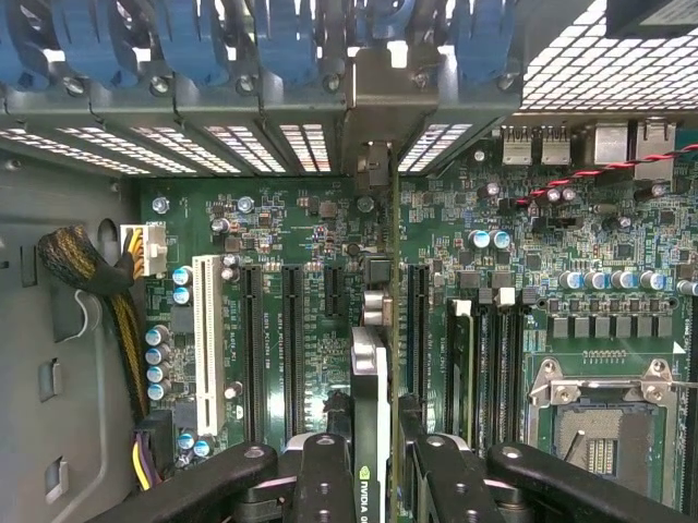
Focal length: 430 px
the processor socket at pixel (593,418) camera depth: 21.7 cm
point (21,478) camera depth: 14.3 cm
range to point (563,323): 21.1 cm
